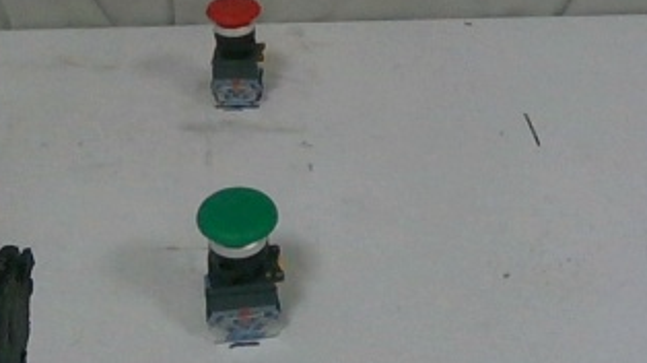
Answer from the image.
**Question:** Rotate this image 180 degrees: would the red-capped button located at 231,13 then appear lower than the green button located at 235,215?
**Answer:** yes

**Question:** Sweeping upward from the bottom border of the picture, would the green button located at 235,215 be reached after the red-capped button located at 231,13?
**Answer:** no

